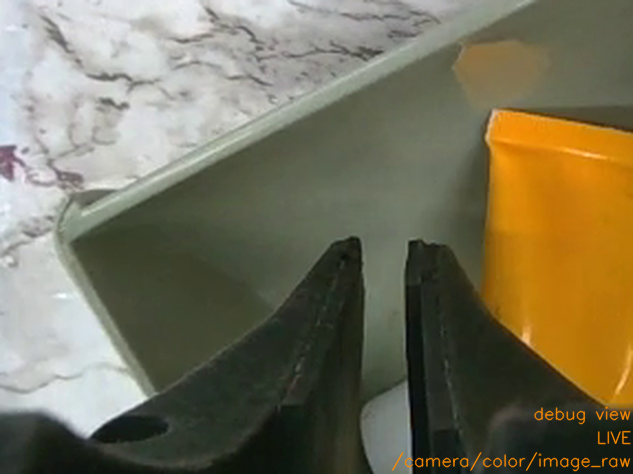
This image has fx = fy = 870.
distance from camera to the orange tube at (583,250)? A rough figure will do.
approximately 161 mm
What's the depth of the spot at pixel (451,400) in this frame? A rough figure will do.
approximately 83 mm
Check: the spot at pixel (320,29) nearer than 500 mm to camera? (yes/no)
yes
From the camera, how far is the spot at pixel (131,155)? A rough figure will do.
approximately 223 mm
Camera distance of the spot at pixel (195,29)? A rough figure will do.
approximately 212 mm
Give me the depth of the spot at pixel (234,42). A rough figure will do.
approximately 212 mm
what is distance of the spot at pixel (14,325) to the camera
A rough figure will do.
approximately 240 mm
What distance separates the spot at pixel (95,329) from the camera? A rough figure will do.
approximately 239 mm
